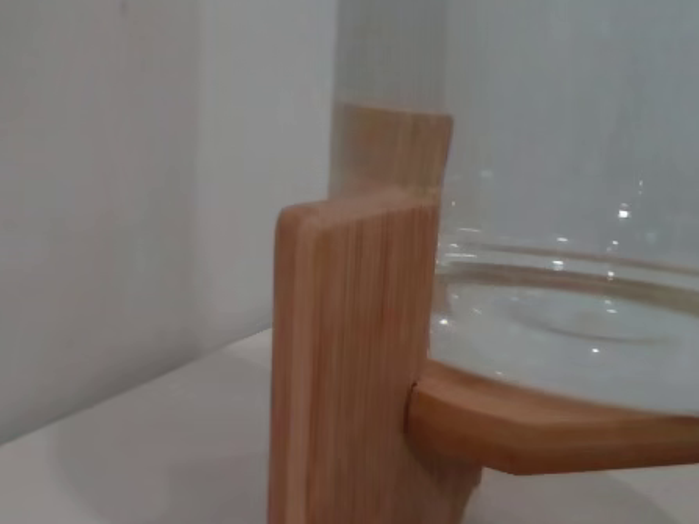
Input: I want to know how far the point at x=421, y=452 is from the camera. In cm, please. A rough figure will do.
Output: roughly 22 centimetres
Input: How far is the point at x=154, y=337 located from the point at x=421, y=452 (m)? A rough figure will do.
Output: roughly 0.24 metres
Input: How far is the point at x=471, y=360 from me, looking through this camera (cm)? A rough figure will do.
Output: roughly 22 centimetres
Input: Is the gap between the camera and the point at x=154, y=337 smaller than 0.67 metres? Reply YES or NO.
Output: YES
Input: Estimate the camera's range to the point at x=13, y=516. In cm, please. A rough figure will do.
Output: roughly 32 centimetres
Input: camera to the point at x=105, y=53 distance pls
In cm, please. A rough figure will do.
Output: roughly 36 centimetres
